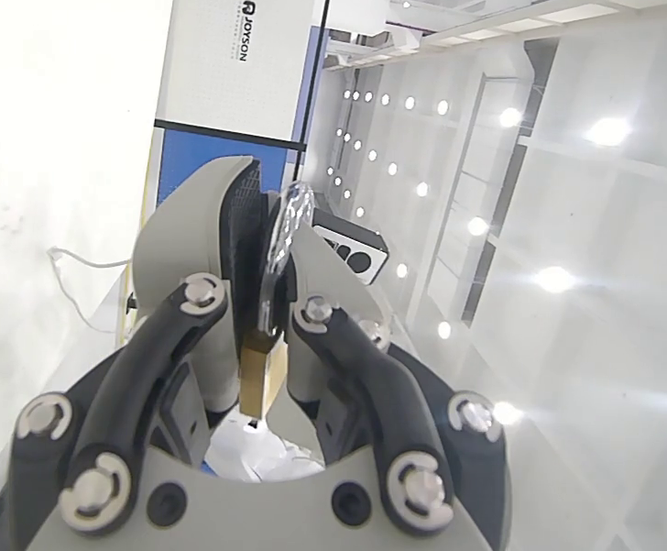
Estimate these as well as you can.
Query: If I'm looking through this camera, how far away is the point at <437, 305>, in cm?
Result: Approx. 1101.6 cm.
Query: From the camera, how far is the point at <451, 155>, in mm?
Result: Approx. 10309 mm.
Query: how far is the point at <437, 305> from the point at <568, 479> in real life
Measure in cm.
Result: Approx. 416.3 cm.
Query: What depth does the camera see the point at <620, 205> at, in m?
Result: Approx. 7.457 m.
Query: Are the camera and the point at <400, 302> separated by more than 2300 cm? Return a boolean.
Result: False
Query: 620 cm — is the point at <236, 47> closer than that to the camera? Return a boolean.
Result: True
